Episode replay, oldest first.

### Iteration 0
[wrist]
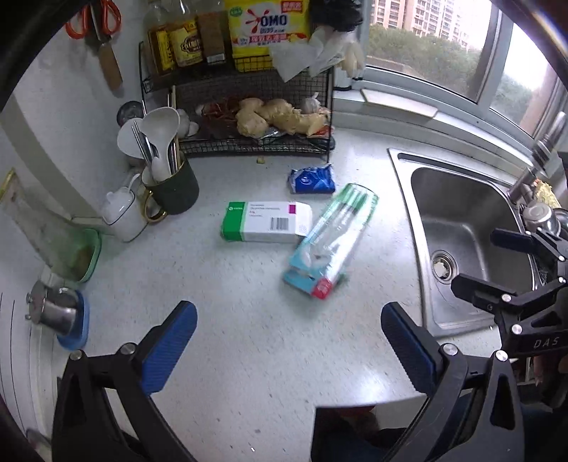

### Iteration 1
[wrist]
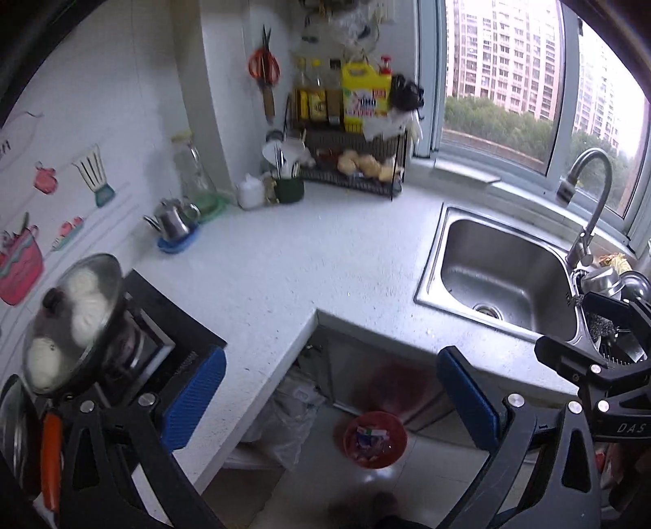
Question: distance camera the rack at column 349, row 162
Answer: About 67.4 centimetres.

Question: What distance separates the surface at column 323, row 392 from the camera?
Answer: The surface at column 323, row 392 sits about 86.4 centimetres away.

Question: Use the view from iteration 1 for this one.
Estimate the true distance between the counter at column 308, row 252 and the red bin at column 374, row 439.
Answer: I'd say 73.6 centimetres.

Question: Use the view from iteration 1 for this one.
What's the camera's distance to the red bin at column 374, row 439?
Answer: Around 78.2 centimetres.

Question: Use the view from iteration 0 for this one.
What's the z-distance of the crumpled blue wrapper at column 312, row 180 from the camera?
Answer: Somewhere near 36.8 centimetres.

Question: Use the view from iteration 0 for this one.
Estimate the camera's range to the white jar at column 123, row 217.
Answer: 29.3 centimetres or so.

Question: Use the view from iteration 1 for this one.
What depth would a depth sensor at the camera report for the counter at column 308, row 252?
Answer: Estimated at 54.9 centimetres.

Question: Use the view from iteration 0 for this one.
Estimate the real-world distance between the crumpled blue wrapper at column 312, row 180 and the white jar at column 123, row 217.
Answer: Close to 33.8 centimetres.

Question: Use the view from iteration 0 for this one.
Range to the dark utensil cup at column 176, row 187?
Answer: Roughly 31.7 centimetres from the viewpoint.

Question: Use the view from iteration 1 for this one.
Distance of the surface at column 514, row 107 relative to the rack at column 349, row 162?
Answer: Around 59.6 centimetres, point to point.

